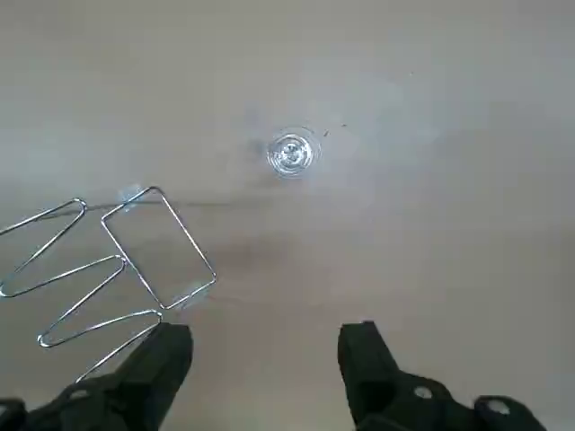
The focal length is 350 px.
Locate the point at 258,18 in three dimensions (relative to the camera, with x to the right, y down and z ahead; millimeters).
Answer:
(-51, -321, 551)

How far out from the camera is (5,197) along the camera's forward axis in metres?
0.591

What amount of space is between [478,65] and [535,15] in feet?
0.369

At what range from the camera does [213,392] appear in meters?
0.661

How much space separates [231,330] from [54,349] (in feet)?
1.085

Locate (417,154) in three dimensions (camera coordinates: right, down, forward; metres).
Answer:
(0.217, -0.110, 0.591)

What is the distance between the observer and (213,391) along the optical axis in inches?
26.00

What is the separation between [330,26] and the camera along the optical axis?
55.5 centimetres

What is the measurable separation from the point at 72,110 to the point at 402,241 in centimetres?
60.2

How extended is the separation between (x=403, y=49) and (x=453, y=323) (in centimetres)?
49.4

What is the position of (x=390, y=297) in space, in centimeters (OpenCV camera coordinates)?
(18.3, 14.4, 63.5)

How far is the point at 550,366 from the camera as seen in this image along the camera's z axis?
66.3cm

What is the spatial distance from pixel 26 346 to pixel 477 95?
915mm

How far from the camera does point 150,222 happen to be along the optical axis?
1.975 feet

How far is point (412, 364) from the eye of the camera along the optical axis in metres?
0.660

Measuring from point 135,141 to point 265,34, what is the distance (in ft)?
0.909

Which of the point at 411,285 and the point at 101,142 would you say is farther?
the point at 411,285

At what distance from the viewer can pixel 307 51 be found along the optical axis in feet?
1.840

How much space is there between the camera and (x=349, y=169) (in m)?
0.594

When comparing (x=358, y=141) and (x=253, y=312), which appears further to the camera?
(x=253, y=312)

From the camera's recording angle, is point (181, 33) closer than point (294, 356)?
Yes
